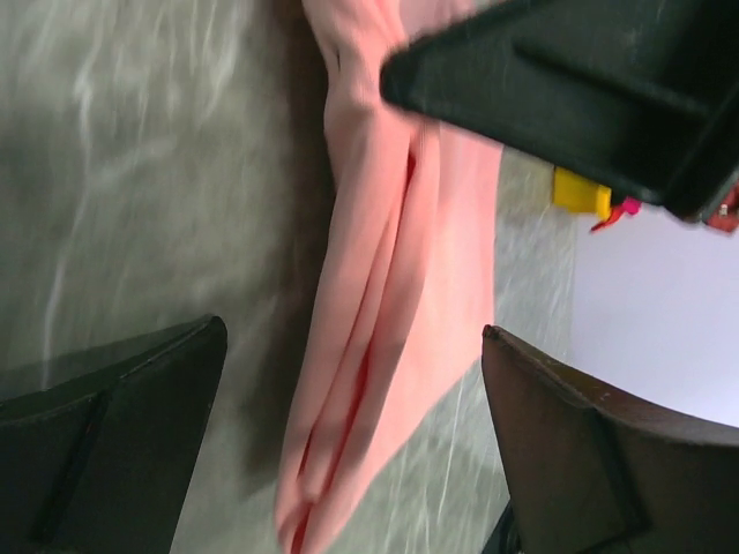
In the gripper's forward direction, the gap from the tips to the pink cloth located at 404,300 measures 0.012 m.
